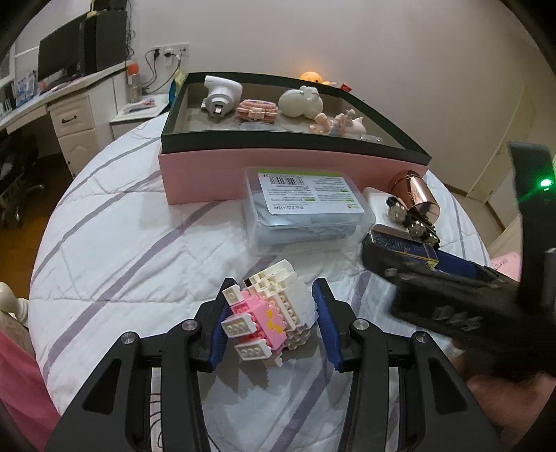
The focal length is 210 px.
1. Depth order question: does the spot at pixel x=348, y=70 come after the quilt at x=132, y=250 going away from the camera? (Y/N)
Y
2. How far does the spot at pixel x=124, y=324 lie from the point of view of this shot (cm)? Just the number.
9.0
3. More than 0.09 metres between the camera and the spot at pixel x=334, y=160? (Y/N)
Y
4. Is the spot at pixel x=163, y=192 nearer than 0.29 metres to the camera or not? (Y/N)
Y
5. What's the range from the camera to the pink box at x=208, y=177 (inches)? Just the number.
5.7
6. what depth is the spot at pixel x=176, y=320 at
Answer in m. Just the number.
0.100
